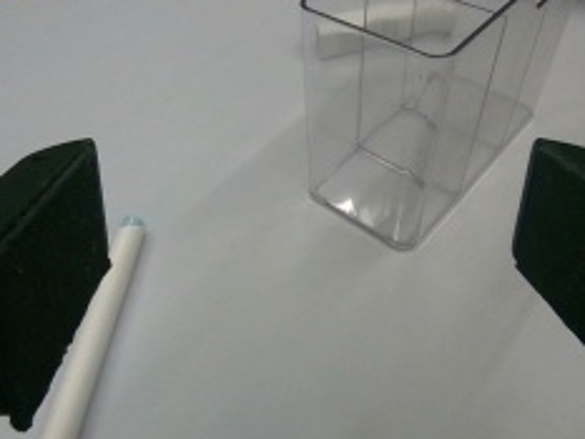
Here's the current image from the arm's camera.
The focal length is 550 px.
Nearer to camera: the point at 199,169, or the point at 508,344? Answer: The point at 508,344
Can you tell me whether the point at 367,48 or the point at 257,249 is closer to the camera? Answer: The point at 367,48
how far away is the point at 287,282 from the camera in this shot
[centimeters] Answer: About 23.7 cm
Let me know whether the point at 438,181 is farther from the camera than 50 cm. (Y/N) Answer: N
How far is the point at 533,302 from the point at 367,48? [centimeters] Answer: About 12.4 cm
